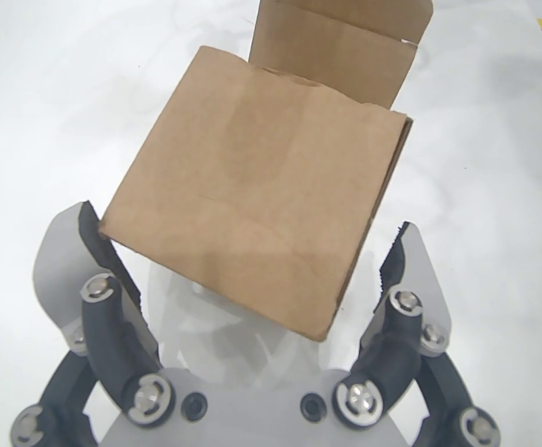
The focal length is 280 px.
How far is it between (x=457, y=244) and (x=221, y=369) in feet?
0.524

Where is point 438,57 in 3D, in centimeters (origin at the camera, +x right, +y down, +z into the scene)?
(15.2, -15.0, 24.4)

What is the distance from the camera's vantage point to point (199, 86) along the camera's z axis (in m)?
0.111

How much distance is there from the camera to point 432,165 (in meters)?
0.200

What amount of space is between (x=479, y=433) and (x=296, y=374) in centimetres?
9.3

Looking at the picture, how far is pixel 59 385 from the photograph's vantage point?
72 mm

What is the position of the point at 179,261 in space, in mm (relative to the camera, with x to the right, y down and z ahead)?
(-31, 13, 95)

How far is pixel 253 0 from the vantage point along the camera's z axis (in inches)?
10.31

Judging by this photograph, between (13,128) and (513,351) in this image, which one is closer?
(513,351)

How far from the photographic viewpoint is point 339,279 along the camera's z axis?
9.5 cm

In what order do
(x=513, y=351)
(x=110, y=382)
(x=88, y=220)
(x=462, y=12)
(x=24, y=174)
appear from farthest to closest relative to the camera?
(x=462, y=12), (x=24, y=174), (x=513, y=351), (x=88, y=220), (x=110, y=382)

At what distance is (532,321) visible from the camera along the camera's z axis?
0.161m

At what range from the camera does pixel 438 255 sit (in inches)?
6.86

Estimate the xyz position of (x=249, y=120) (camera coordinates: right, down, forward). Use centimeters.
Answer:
(-0.8, -4.0, 10.7)

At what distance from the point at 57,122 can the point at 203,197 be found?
0.605 feet

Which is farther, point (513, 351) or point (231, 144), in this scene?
point (513, 351)

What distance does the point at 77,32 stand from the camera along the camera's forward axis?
237mm

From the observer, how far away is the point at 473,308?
163mm

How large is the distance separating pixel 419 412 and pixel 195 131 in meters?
0.171

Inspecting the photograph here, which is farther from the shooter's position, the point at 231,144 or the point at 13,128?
the point at 13,128

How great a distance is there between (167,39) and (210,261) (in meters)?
0.239

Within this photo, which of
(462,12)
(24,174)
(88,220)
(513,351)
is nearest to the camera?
(88,220)

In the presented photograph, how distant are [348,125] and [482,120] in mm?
188
